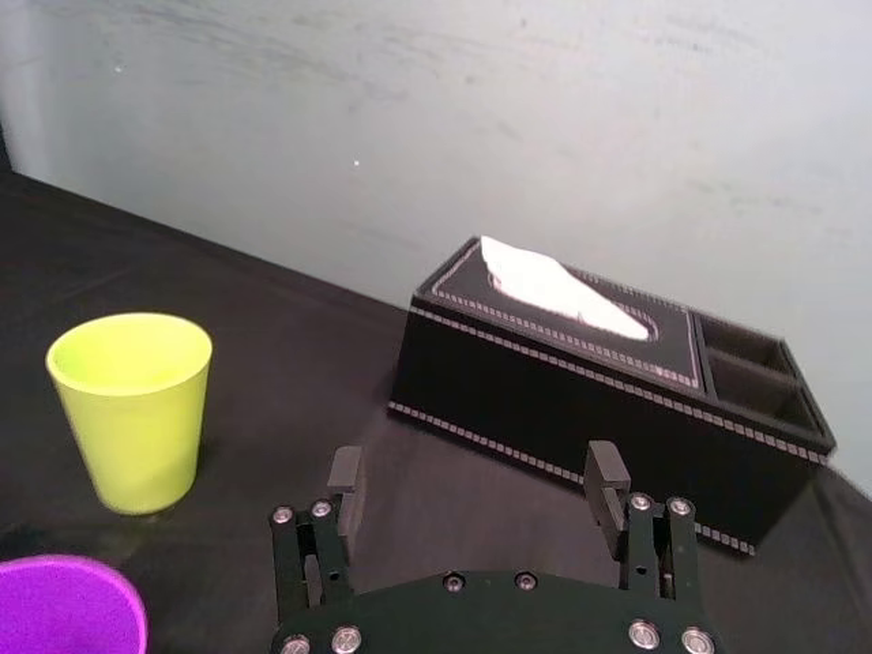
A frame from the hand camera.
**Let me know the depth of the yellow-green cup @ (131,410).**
Roughly 21.8 centimetres from the viewpoint.

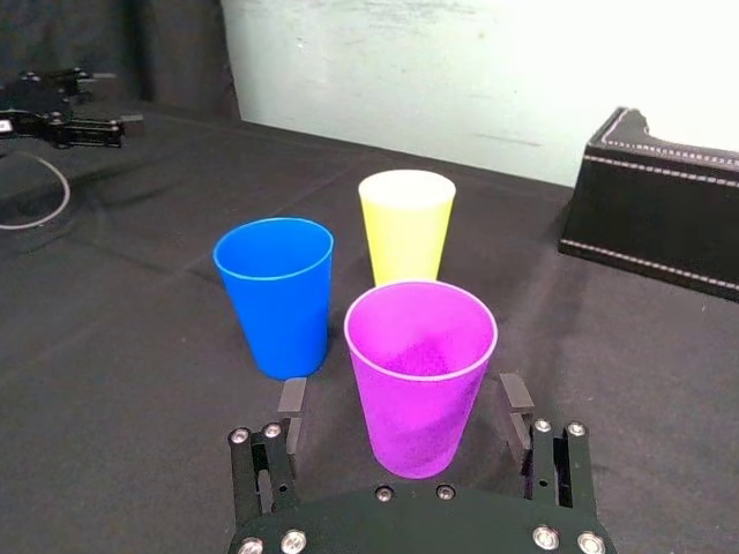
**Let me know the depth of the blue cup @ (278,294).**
Roughly 22.3 centimetres from the viewpoint.

